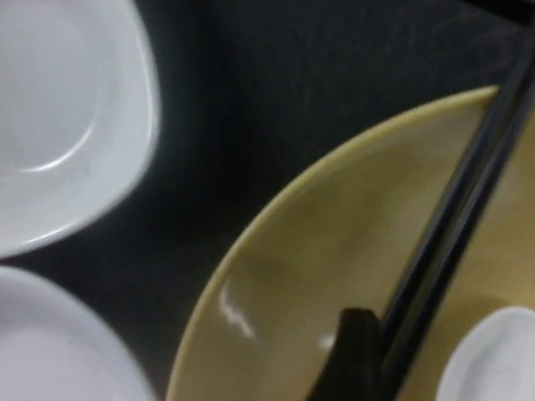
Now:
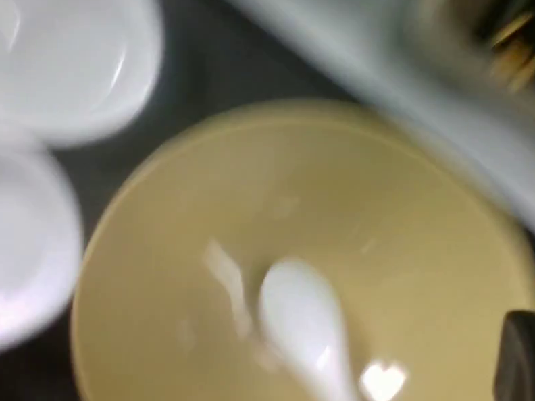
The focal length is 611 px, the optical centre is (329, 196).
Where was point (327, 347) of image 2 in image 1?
out of view
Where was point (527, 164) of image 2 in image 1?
out of view
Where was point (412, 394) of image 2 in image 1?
out of view
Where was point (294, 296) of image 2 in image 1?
[484, 383]
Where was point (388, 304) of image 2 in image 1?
out of view
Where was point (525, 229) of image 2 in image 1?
out of view
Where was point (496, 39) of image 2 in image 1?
out of view
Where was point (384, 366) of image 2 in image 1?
out of view
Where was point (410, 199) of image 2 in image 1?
out of view
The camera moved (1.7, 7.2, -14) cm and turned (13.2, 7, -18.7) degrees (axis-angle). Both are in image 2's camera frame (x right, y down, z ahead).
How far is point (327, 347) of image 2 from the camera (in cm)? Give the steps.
Same point in image 1: out of view, so can't triangulate
Estimated depth ≈ 34.4 cm
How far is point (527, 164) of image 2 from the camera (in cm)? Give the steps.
Same point in image 1: out of view, so can't triangulate
Estimated depth ≈ 38.8 cm
